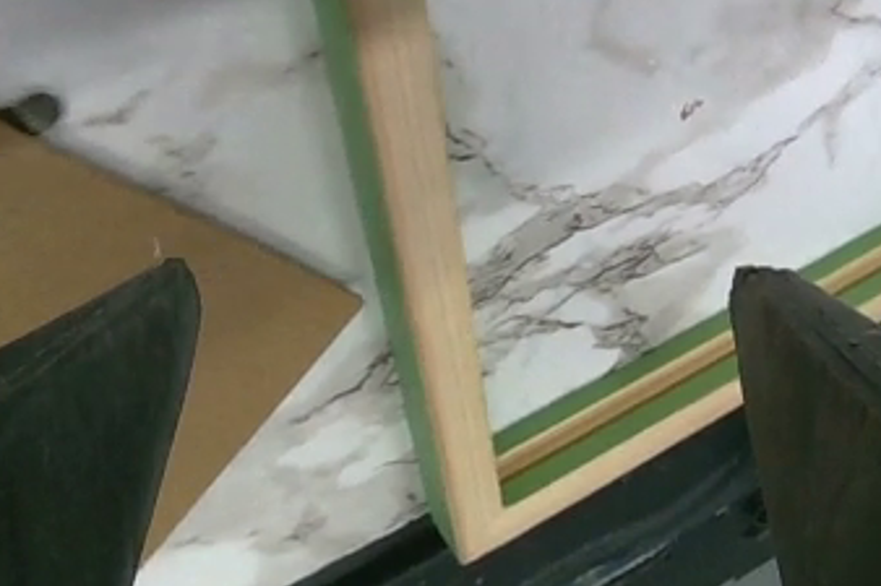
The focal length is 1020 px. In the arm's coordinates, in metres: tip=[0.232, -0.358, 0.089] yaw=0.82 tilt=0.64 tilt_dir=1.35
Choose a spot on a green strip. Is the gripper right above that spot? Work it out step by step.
Green strip: pixel (366, 160)
Spot straight below the gripper: (282, 96)
Gap right in the image ≈ 0.012 m
Gap up in the image ≈ -0.012 m
Image right, in the arm's axes = (cos(yaw), sin(yaw)) = (cos(0.82), sin(0.82)) = (0.682, 0.731)
Image up, in the arm's axes = (-sin(yaw), cos(yaw)) = (-0.731, 0.682)
Move = gap right × image right + gap up × image up = 0.012 × (0.682, 0.731) + (-0.012) × (-0.731, 0.682) = (0.017, 0.001) m
New position = tip + move = (0.232, -0.358) + (0.017, 0.001) = (0.249, -0.357) m
Distance to move = √(0.017² + 0.001²) = 0.017 m
Lined up (within 0.02 m)? 0.017 < 0.02, so yes
